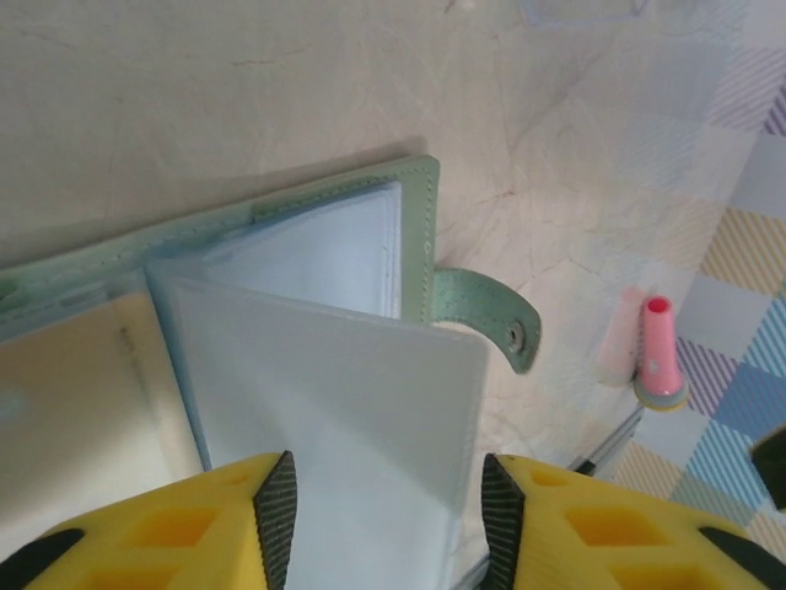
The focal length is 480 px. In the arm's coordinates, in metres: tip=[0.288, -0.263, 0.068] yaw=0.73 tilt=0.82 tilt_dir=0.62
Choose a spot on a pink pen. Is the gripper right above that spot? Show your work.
Pink pen: at (655, 357)
Going straight down, the gripper lands at: (245, 368)
Error right in the image ≈ 0.393 m
Error up in the image ≈ -0.204 m (measured parallel to the ground, though from here the point appears above the landing spot)
Image right, in the arm's axes = (cos(yaw), sin(yaw)) = (cos(0.73), sin(0.73)) = (0.745, 0.667)
Image up, in the arm's axes = (-sin(yaw), cos(yaw)) = (-0.667, 0.745)
Move = error right × image right + error up × image up = 0.393 × (0.745, 0.667) + (-0.204) × (-0.667, 0.745) = (0.429, 0.110) m
Target = tip + move = (0.288, -0.263) + (0.429, 0.110) = (0.717, -0.153) m
Length of the move = √(0.429² + 0.110²) = 0.443 m
Lined up (within 0.02 m)? 0.443 ≥ 0.02, so no
